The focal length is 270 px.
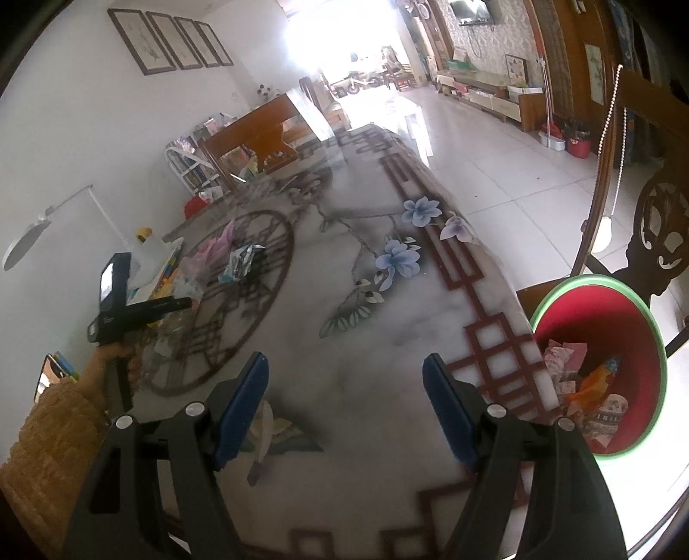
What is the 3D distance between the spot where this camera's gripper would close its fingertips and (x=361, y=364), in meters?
0.122

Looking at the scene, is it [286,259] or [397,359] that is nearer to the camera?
[397,359]

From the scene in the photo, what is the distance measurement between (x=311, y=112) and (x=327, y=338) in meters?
0.691

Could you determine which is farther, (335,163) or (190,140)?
(190,140)

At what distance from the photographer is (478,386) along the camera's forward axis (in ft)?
0.614

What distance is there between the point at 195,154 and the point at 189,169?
8.1cm

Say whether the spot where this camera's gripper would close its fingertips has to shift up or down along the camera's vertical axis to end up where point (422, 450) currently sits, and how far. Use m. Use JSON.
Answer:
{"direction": "down", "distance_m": 0.089}

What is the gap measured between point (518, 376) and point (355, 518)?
17.7cm

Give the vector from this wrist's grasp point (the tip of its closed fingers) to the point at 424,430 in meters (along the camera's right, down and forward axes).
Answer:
(0.063, 0.076, 0.056)

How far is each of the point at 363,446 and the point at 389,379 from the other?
2.53 inches

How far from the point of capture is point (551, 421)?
139 millimetres

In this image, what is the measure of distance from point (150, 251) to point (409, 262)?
26.80 inches

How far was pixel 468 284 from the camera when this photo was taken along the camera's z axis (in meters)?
0.248

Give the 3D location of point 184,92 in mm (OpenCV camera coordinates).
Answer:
(-1094, -1350, 1165)

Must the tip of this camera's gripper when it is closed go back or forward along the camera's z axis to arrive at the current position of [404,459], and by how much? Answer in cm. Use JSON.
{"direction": "forward", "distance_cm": 4.7}

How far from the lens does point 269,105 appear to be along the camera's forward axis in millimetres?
644

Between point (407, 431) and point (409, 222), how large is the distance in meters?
0.257

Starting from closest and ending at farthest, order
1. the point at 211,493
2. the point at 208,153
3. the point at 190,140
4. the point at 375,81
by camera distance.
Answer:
the point at 211,493 < the point at 208,153 < the point at 190,140 < the point at 375,81

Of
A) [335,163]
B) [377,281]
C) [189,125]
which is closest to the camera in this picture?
[377,281]

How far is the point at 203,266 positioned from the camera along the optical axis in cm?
43.0

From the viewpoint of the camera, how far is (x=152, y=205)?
0.865 metres

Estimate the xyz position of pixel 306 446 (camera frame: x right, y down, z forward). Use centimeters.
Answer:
(-3.5, 14.4, 21.3)

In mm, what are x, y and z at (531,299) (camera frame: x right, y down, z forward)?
(417, 20, 487)

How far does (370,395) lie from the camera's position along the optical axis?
0.732ft

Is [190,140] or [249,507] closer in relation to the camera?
[249,507]

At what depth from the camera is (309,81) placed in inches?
23.61

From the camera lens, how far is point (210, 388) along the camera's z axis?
0.992ft
